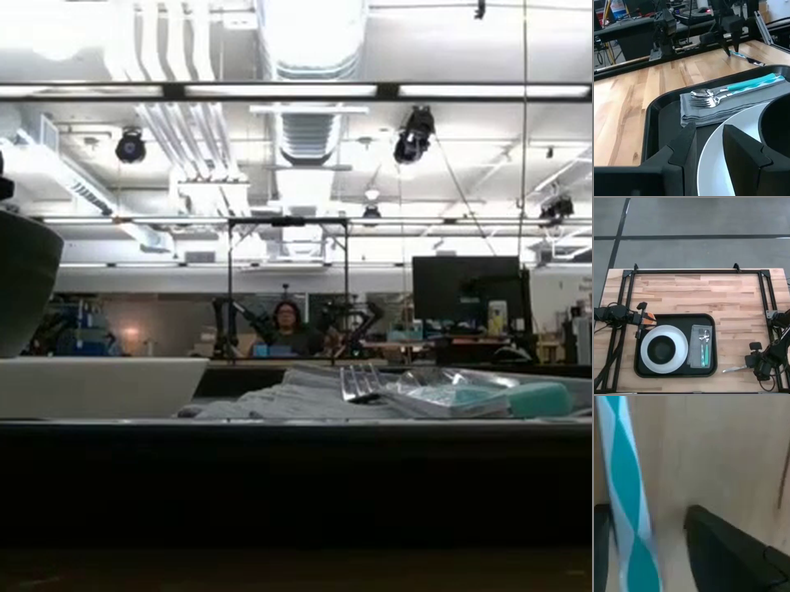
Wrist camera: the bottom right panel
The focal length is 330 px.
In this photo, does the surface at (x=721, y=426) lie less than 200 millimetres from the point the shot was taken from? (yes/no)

Yes

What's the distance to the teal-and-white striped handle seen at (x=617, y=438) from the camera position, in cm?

9.7 centimetres from the camera.

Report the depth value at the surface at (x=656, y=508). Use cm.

11.2 centimetres.

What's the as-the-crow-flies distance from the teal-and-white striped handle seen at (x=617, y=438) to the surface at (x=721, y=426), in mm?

33 millimetres or so.

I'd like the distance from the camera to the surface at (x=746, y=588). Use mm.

It's roughly 69 millimetres from the lens.

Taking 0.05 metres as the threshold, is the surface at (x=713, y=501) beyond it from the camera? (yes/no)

Yes

